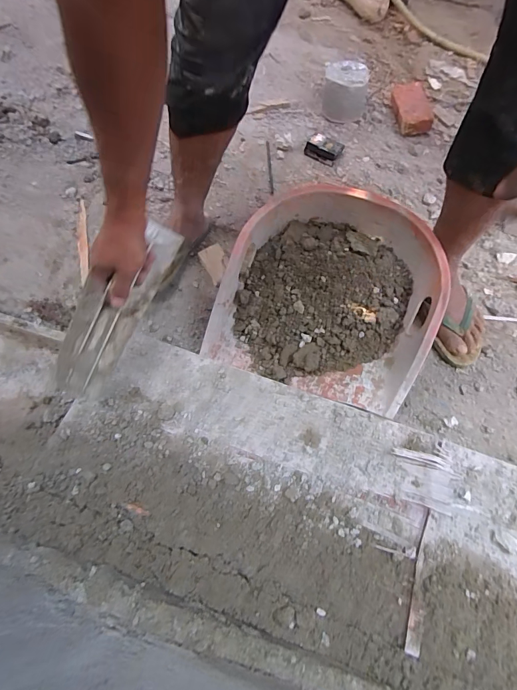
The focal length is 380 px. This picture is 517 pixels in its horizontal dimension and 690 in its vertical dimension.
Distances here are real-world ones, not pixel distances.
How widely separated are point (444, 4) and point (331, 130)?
82.2 centimetres

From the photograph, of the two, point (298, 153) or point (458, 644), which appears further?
point (298, 153)

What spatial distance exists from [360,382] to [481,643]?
0.399 m

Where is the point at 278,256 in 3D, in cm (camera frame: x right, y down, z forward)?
(4.1, -18.3, 78.7)

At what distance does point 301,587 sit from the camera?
0.543 metres

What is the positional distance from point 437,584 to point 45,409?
695 millimetres

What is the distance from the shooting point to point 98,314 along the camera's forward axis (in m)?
0.590

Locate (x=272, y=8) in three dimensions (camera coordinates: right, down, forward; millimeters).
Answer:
(18, -419, 470)

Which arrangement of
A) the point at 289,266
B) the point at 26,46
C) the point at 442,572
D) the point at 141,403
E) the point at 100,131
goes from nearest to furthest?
the point at 100,131
the point at 442,572
the point at 141,403
the point at 289,266
the point at 26,46

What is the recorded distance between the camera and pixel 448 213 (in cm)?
69.7

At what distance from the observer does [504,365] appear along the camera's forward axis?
76.9cm

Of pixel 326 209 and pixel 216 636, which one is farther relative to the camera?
pixel 326 209

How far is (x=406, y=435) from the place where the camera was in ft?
2.124

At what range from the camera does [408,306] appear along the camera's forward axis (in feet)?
2.517

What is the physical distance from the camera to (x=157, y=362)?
0.709 metres

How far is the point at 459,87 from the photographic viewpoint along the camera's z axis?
1.118 meters

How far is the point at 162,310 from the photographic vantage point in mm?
800

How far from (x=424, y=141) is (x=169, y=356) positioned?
0.908m

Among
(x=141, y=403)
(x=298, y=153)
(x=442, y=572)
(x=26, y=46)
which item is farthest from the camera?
(x=26, y=46)

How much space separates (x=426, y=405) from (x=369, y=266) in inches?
11.62

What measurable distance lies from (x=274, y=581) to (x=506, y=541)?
354mm

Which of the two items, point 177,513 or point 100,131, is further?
point 177,513

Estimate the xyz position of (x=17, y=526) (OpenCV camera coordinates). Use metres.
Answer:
(-0.360, 0.271, 0.564)
